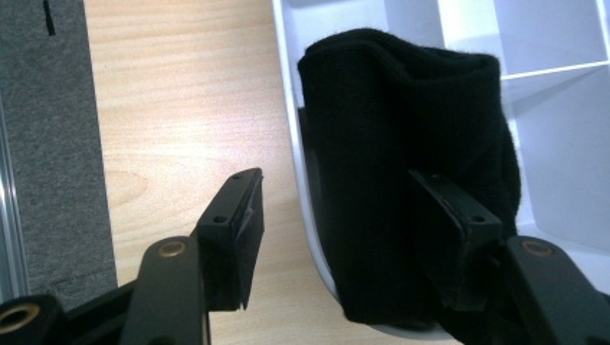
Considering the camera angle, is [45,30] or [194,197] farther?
[45,30]

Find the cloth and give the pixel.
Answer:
[399,178]

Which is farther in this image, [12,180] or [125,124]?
[12,180]

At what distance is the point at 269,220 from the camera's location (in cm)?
17.0

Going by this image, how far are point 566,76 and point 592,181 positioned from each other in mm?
45

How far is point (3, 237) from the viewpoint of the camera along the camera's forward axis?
2.805 ft

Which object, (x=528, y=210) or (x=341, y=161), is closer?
(x=341, y=161)

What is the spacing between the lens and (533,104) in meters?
0.157

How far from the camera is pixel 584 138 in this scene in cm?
13.1

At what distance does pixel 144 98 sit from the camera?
171 mm

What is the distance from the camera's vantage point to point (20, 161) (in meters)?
0.876

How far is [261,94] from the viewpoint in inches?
6.78

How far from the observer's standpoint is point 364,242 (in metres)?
0.092

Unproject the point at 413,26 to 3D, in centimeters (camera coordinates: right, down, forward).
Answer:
(4.9, -6.7, 14.2)

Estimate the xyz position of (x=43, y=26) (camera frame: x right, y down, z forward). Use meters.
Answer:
(-0.742, -0.416, 0.881)

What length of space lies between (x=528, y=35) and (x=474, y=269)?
144 mm

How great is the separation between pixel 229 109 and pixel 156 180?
0.183ft
